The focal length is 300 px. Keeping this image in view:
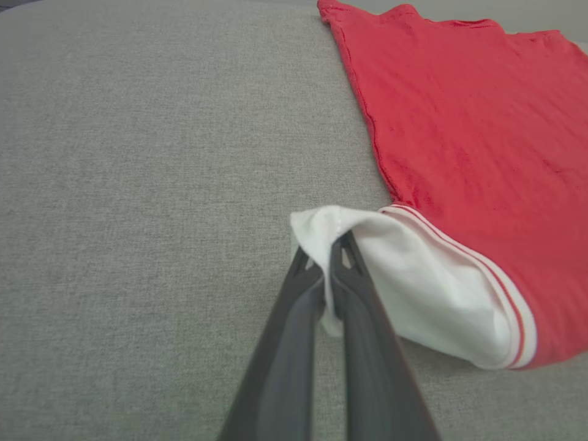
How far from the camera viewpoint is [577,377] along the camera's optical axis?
0.506ft

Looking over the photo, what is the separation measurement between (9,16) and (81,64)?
0.546 ft

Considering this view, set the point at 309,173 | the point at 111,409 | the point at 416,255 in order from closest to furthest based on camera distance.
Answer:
the point at 416,255
the point at 111,409
the point at 309,173

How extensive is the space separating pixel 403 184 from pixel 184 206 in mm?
140

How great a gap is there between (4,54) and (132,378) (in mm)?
310

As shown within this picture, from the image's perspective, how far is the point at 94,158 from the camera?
200 mm

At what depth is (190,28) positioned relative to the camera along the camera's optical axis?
0.938 feet

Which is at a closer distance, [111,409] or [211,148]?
[111,409]

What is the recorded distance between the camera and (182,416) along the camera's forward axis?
0.462 ft

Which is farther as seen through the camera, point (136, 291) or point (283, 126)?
point (283, 126)

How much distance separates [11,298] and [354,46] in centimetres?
31.6

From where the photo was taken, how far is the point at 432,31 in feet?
1.040

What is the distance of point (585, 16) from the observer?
0.520 m

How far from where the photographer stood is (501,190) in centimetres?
20.1

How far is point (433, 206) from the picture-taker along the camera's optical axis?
0.611ft

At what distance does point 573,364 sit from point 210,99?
0.971ft

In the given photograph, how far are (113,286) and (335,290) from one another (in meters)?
0.136

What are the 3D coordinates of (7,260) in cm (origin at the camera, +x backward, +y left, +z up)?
(-16.7, 15.4, -2.1)

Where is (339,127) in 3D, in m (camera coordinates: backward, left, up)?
(-0.223, -0.035, 0.071)

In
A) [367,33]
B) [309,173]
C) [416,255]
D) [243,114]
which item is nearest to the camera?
[416,255]

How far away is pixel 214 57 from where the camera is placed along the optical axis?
260 millimetres

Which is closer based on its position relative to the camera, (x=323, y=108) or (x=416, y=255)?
(x=416, y=255)

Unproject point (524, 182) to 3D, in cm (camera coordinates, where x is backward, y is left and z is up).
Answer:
(-20.7, -17.2, 2.9)
